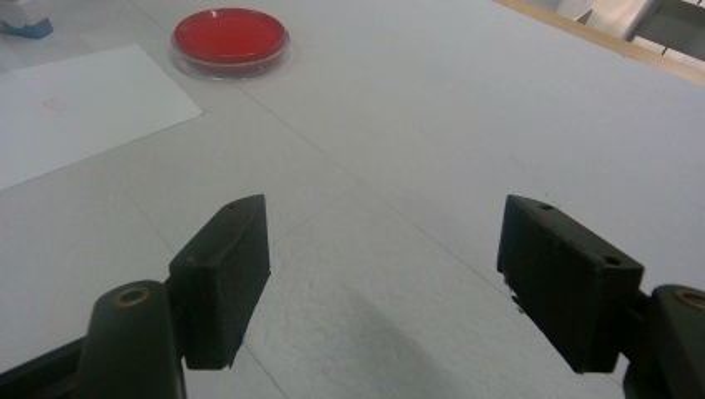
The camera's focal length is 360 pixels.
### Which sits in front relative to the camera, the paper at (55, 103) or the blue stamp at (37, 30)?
The paper is nearer the lens.

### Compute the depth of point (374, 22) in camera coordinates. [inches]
About 12.6in from the camera.

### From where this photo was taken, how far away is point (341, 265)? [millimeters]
Looks like 157mm.

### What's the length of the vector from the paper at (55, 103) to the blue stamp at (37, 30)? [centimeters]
About 8.6cm, straight-line.

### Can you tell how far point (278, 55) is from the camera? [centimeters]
Maybe 25.1cm.

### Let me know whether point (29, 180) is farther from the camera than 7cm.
Yes

